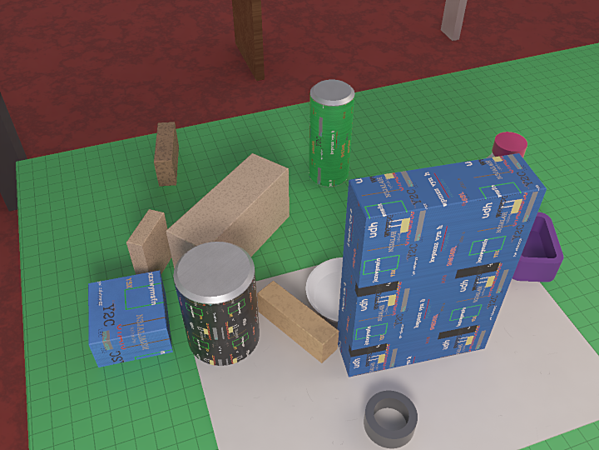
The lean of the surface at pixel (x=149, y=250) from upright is 0°.
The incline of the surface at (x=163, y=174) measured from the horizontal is 90°.
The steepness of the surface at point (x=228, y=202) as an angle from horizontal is 0°.
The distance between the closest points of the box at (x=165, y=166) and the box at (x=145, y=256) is 11.6 cm.
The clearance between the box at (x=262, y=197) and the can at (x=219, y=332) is 1.6 cm.
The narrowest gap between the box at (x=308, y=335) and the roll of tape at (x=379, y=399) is 6.5 cm.
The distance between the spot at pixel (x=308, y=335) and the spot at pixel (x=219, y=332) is 9.0 cm.
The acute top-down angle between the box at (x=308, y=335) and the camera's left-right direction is 44°.
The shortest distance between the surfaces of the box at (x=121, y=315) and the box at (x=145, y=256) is 1.2 cm.
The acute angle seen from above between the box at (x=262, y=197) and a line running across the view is 57°.
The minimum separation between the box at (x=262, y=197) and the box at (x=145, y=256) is 2.0 cm.
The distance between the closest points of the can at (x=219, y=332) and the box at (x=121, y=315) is 1.7 cm.
